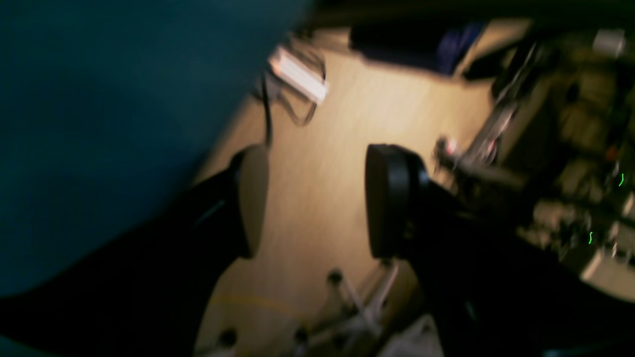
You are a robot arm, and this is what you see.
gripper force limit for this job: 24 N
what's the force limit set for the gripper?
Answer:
24 N
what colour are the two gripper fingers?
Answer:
the gripper fingers are black.
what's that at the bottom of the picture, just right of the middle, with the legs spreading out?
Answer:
it looks like the wheeled base of an office chair.
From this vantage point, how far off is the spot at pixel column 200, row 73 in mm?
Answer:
82
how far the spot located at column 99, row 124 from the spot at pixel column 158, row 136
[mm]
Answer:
15
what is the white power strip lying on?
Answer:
it's lying on the beige floor.
